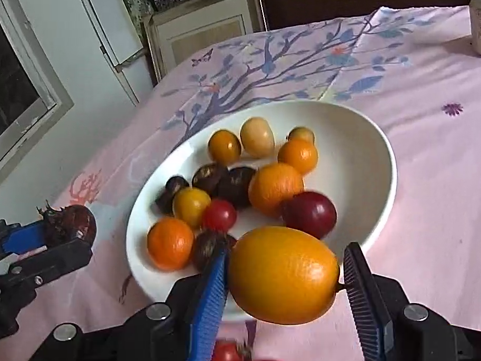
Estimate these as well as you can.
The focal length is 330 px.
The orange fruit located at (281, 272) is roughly 3.8 cm across.
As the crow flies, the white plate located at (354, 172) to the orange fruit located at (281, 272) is 19.6 cm.
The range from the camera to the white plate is 28.6 cm.
